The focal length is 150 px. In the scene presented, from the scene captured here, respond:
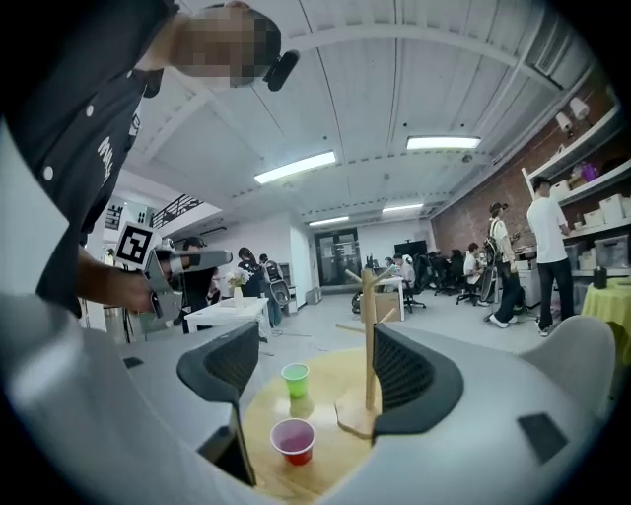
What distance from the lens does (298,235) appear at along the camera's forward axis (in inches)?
185.54

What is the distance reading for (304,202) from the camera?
407.8 cm

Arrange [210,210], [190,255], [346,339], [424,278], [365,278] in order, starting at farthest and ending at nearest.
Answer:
[210,210] > [424,278] > [346,339] > [365,278] > [190,255]

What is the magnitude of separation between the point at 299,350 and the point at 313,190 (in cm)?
326.9

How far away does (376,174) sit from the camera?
2.852 metres

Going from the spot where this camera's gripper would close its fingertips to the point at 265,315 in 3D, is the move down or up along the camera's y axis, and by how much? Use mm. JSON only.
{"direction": "down", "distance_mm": 764}

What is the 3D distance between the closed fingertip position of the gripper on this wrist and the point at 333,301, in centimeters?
483.4

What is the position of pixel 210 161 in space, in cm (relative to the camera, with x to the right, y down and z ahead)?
(-170.7, -150.6, 198.5)

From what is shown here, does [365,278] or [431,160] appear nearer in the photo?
[365,278]

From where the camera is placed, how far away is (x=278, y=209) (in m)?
4.317

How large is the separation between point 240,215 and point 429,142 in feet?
16.010

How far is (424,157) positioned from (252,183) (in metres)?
3.497

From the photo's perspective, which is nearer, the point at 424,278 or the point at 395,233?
the point at 424,278

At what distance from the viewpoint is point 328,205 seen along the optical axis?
438.3 centimetres

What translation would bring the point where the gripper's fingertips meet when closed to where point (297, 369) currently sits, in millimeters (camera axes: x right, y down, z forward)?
(-37, 286, 256)

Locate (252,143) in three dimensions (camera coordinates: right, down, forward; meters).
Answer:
(-0.883, -1.594, 1.840)

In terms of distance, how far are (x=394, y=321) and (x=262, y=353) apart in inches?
87.96

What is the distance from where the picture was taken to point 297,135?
1.815 metres

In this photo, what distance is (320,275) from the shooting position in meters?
5.767

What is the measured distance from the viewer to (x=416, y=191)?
11.857 feet

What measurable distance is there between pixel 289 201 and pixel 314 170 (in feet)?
4.702

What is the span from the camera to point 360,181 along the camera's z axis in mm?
3164

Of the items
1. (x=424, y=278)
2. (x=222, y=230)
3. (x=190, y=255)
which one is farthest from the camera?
(x=222, y=230)

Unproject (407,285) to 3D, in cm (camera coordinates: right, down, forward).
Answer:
(198.7, 71.7, 277.8)

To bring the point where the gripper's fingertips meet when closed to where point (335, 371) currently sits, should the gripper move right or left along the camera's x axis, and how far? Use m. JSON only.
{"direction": "right", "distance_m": 0.084}

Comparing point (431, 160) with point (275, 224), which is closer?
point (431, 160)

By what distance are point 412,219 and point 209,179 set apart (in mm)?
6510
